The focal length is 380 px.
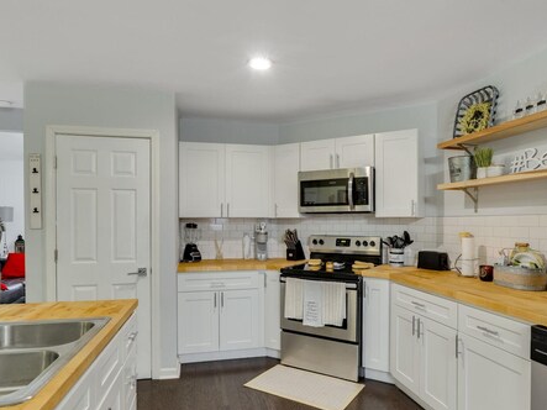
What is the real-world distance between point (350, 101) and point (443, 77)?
860 mm

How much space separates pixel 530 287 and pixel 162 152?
2844 mm

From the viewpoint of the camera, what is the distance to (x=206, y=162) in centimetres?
382

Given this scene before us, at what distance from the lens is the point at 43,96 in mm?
3131

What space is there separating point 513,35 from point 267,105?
6.71ft

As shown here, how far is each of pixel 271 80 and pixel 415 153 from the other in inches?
53.5

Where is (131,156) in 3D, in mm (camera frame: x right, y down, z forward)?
(-1160, -395, 3233)

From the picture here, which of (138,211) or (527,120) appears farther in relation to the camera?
(138,211)

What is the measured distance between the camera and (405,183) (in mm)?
3270

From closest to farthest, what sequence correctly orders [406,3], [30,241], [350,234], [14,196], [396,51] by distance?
[406,3] → [396,51] → [30,241] → [350,234] → [14,196]

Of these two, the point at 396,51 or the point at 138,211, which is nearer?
the point at 396,51

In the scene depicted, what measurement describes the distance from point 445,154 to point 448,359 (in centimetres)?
180

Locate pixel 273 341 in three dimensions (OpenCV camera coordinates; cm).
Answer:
(1, 127, 346)

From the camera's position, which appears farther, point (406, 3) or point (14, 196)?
point (14, 196)

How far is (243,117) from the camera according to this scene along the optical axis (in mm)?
4076

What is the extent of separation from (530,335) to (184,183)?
3.06 meters

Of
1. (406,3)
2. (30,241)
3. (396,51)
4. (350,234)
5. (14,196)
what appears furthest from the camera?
(14,196)

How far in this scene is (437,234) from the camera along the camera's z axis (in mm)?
3263

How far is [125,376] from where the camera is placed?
186 centimetres

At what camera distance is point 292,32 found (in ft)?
7.37

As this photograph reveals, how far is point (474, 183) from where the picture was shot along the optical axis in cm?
255

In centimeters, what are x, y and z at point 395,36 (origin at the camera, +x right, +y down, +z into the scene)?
(73, -99, 225)

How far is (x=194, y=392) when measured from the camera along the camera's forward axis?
9.55 feet
